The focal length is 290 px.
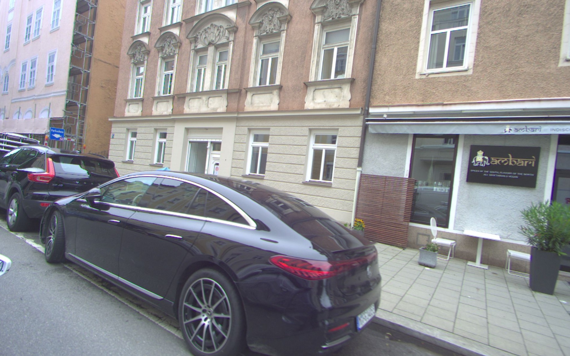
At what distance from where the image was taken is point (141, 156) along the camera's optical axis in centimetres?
1538

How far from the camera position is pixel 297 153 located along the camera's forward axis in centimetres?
1018

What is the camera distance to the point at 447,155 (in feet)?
41.5

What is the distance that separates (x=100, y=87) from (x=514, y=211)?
893 inches

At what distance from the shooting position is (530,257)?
631cm

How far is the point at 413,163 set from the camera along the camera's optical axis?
26.9 ft

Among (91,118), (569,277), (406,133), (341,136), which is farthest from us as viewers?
(91,118)

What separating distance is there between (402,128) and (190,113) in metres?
9.23

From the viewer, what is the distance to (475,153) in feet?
24.1

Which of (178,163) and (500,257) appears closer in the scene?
(500,257)

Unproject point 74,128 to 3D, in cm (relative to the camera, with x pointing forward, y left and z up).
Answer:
(1994, 1444, 380)

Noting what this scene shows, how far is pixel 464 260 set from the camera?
288 inches

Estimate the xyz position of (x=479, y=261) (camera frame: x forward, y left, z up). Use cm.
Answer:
(691, -456, -171)

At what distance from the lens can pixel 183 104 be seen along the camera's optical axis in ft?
44.8

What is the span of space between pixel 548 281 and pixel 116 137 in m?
19.1

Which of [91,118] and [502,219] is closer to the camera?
[502,219]

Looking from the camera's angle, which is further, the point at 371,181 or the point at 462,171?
the point at 371,181

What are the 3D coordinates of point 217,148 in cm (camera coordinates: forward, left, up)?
(1334, 314, 164)

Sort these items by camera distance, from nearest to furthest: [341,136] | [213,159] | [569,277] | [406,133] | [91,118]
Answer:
[569,277] → [406,133] → [341,136] → [213,159] → [91,118]

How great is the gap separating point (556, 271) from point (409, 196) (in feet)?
11.3

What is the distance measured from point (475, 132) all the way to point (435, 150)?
16.3ft

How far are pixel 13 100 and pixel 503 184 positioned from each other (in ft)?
103

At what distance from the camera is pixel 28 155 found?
5.94 m
